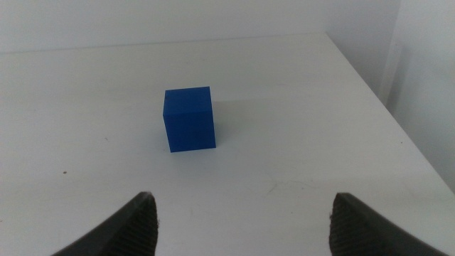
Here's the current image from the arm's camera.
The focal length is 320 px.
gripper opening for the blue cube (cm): 5.0
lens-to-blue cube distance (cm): 32.9
